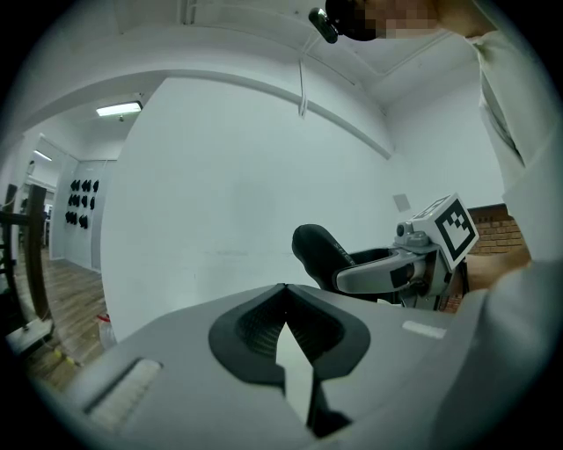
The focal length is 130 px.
Query: What's the distance from my viewpoint to the case at pixel (x=318, y=254) (meters)? Roughly is fine.
Result: Around 0.17 m.
Query: please estimate depth for the surface at (x=305, y=275)
Give it in meters. Roughly is fine.
Result: Around 0.68 m.
Query: What distance is the surface at (x=178, y=259) from the camera at (meters)? Roughly is fine.
Result: Around 0.47 m.
Query: I'd like the distance from the camera to the surface at (x=224, y=173). Give it in meters. Roughly is fine.
Result: Around 0.57 m.
Query: Is it more than 1 m from the camera to the surface at (x=210, y=246)? True or false?
Result: False.
Query: Which of the two, the surface at (x=173, y=134) or the surface at (x=351, y=184), is further from the camera?
Result: The surface at (x=351, y=184).
